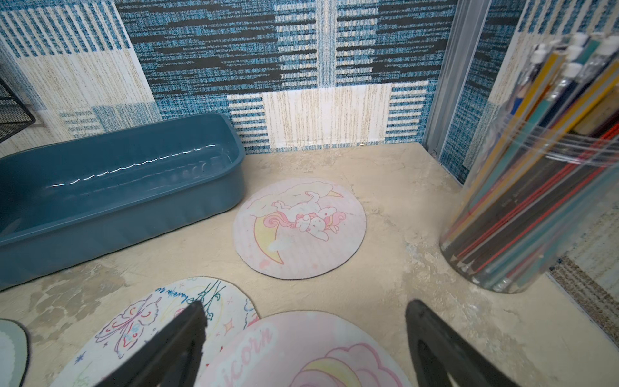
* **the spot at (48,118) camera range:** 44.0 cm.
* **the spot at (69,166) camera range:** 38.0 cm.
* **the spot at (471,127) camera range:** 36.1 cm.
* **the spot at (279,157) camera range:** 43.6 cm.
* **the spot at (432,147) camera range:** 44.6 cm.
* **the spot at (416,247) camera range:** 25.8 cm.
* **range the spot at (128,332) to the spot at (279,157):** 32.0 cm.
